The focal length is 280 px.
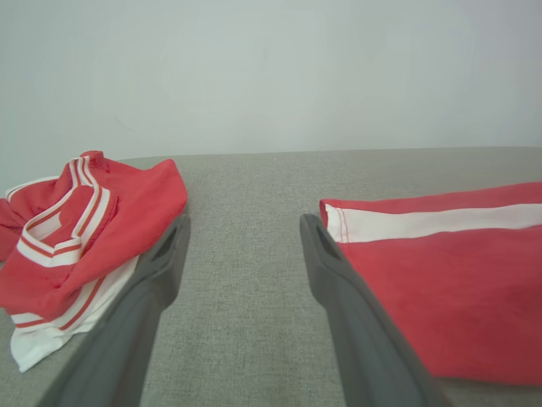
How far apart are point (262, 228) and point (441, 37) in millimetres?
527

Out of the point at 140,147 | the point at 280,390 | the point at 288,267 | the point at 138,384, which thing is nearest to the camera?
the point at 138,384

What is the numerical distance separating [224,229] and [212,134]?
397mm

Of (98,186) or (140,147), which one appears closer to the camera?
(98,186)

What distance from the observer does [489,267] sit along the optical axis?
0.202m

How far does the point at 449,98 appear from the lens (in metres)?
0.584

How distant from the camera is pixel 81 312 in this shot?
18.0cm

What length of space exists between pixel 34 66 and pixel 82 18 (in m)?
0.157

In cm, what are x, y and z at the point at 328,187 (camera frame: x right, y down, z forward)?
(6.8, -1.9, 33.4)

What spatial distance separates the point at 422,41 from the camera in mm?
533

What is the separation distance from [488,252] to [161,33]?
60.1cm

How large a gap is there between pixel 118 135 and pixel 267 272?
563mm

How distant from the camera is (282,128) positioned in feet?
1.999

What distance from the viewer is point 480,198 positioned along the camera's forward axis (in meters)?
0.264

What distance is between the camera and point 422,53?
1.785 ft

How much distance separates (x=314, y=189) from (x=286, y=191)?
0.033 m

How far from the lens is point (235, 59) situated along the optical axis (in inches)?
21.28

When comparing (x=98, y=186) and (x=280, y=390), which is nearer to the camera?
(x=280, y=390)

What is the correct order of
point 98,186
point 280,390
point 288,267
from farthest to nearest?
point 98,186
point 288,267
point 280,390

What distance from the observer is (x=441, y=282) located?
0.196 meters

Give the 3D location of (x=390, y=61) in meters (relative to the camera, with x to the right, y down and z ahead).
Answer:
(0.226, -0.271, 0.550)

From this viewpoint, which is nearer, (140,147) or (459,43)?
(459,43)

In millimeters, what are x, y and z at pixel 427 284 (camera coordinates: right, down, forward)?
(107, 56, 196)
